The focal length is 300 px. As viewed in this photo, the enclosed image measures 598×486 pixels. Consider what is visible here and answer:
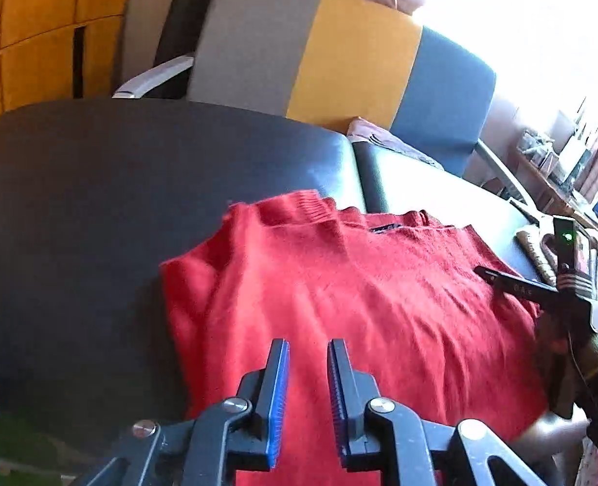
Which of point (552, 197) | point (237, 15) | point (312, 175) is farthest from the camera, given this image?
point (552, 197)

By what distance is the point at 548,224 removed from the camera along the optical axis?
487 millimetres

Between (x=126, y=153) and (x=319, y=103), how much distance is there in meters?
0.79

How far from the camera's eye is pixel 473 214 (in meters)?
0.47

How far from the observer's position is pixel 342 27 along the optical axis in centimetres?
81.1

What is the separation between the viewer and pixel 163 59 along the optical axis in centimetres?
90.8

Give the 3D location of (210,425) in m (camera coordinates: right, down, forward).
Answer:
(-0.024, 0.047, 0.064)

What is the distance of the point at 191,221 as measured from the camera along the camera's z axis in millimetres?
282

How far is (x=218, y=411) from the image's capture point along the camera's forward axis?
7.1 centimetres

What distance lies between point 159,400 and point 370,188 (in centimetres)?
38.3

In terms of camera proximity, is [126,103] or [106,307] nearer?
[106,307]

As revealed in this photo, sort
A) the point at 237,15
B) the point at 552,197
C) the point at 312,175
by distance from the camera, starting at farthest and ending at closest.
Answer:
1. the point at 552,197
2. the point at 237,15
3. the point at 312,175

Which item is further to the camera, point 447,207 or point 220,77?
point 220,77

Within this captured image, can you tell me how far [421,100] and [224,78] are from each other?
2.337 ft

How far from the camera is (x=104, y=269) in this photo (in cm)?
21.7

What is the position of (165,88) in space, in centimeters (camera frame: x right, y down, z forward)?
(-51.3, -60.0, 94.3)

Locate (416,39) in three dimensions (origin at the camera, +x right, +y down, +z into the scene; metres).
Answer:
(0.406, -0.735, 0.814)

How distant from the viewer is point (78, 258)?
8.50 inches

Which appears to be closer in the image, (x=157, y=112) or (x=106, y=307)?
(x=106, y=307)

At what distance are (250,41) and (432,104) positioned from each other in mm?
689

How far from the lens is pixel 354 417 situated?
0.07 metres

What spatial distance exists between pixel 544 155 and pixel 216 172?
1.54 meters

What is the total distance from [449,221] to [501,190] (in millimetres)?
1257
